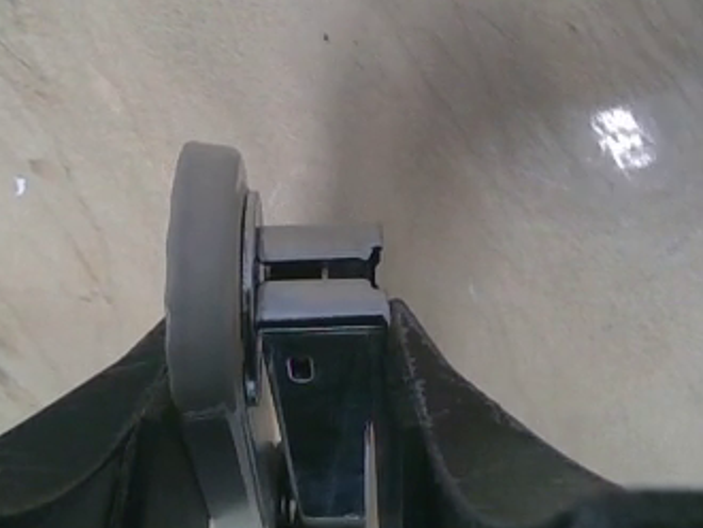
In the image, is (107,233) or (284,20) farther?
(107,233)

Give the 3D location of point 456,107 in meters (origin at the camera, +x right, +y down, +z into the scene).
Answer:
(0.020, -0.030, 0.155)

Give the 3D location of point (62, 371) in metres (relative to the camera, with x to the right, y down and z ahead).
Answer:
(-0.096, 0.035, 0.280)

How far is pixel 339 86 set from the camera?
0.161 meters

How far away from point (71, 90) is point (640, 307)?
13.5 cm

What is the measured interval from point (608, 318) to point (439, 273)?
3.7 centimetres

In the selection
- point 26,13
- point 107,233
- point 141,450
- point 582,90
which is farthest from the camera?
point 107,233

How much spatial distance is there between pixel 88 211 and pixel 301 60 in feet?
0.283

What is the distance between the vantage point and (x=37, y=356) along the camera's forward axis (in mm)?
280

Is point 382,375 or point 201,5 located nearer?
point 382,375

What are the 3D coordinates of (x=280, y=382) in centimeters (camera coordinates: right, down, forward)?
(-1.1, 1.7, 12.7)

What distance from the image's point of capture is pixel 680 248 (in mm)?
158

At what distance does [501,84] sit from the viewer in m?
0.148

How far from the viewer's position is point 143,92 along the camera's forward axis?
18.2 cm

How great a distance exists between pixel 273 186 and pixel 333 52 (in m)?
0.040

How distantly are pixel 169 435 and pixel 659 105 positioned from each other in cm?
9.8

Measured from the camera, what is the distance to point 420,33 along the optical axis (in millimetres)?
147

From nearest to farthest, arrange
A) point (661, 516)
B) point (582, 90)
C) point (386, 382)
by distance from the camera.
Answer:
1. point (661, 516)
2. point (386, 382)
3. point (582, 90)

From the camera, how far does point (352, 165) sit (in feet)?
0.570

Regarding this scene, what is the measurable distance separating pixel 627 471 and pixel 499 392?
0.120 ft

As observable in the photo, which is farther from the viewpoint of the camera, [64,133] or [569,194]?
[64,133]

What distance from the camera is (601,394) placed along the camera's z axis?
19.2cm

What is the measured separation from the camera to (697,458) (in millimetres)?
194
